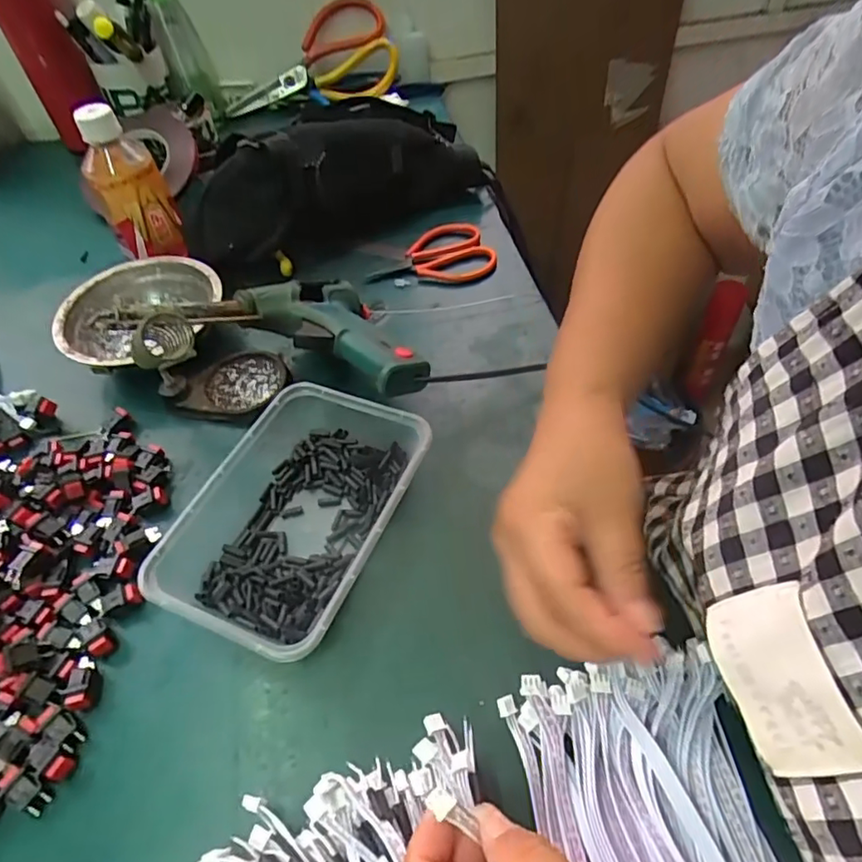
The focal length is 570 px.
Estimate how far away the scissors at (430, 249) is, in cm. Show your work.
Edges: (364, 249), (495, 250)
True size across the line of sight ≈ 12.2 cm
Size in the image = √((495 − 364)² + (250 − 249)²) = 131 px
Distance = focal length × true size ÷ size in the image = 570 × 12.2 ÷ 131 = 53.1 cm
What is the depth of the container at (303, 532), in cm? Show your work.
Edges: (352, 396), (216, 634)
True size across the line of sight ≈ 16.8 cm
Size in the image = √((352 − 216)² + (634 − 396)²) = 274 px
Distance = focal length × true size ÷ size in the image = 570 × 16.8 ÷ 274 = 34.9 cm
